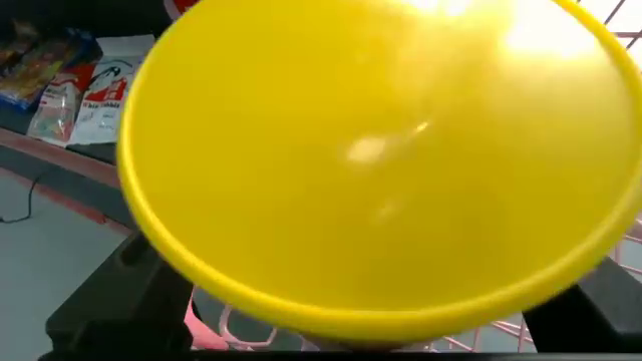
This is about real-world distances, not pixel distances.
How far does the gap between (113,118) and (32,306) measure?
86.7 centimetres

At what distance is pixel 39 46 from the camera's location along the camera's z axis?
2.519 ft

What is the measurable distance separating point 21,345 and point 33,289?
6.57 inches

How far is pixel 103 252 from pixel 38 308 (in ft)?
0.791

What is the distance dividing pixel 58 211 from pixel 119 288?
144.1cm

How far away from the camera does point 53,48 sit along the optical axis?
73.7 centimetres

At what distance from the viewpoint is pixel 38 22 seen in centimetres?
85.7

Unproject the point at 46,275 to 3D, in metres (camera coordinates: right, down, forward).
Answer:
(-0.881, 0.304, 1.060)

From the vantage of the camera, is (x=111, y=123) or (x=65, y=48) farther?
(x=65, y=48)

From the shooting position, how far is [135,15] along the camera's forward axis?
2.131 feet

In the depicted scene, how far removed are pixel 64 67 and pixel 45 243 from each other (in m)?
0.759

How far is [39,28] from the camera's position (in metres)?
0.866

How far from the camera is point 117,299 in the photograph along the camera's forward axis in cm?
6.8

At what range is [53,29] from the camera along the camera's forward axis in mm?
824

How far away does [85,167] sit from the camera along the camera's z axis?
0.575m

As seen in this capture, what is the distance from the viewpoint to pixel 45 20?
0.835 metres

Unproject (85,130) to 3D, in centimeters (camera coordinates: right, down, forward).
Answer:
(-40.5, -8.7, 56.8)

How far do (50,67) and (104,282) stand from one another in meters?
0.861

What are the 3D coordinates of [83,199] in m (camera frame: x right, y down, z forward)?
(-0.783, 0.059, 1.089)
